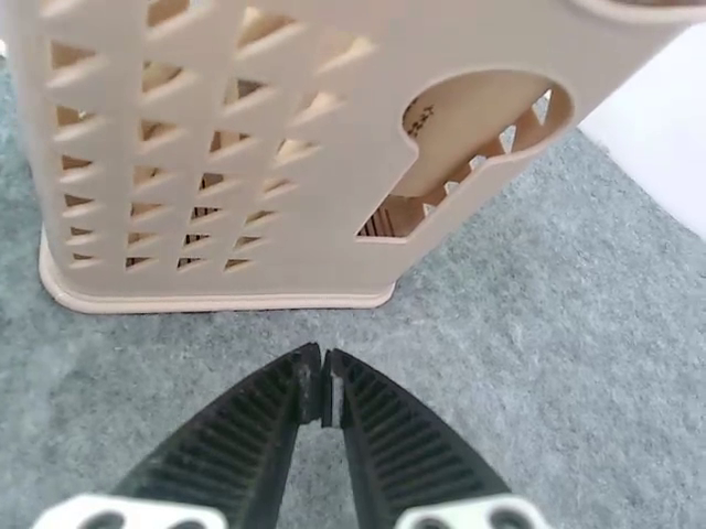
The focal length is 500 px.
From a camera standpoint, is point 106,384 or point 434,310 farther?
point 434,310

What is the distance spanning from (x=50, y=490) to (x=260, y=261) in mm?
92

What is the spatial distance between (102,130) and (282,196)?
0.046m

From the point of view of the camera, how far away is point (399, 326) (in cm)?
22.0

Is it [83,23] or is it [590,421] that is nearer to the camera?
[83,23]

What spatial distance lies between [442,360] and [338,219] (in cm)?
10.0

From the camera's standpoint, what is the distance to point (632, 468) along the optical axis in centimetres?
23.6

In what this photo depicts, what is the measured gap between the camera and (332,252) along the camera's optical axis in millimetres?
171

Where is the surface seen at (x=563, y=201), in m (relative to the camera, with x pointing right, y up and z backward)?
(0.127, 0.041, -0.315)

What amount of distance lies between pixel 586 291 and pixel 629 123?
0.163 m

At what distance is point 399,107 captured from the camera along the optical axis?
0.361ft

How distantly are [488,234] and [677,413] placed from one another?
0.139m

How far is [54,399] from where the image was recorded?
0.157m

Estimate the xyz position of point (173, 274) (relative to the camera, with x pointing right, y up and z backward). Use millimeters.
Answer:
(-62, -3, -163)

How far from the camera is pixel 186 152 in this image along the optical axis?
0.111 meters

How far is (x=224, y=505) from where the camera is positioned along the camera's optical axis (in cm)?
7.7

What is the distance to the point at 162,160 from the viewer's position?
0.368ft

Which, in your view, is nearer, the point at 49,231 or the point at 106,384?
the point at 49,231

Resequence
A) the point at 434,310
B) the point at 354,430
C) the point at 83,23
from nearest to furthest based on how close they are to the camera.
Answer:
the point at 83,23 → the point at 354,430 → the point at 434,310

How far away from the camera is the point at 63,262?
15.0 cm

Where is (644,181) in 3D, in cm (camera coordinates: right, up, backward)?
(21.3, 6.4, -37.6)

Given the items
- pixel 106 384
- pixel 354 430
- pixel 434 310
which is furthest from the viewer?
pixel 434 310

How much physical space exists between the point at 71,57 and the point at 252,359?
0.403 ft
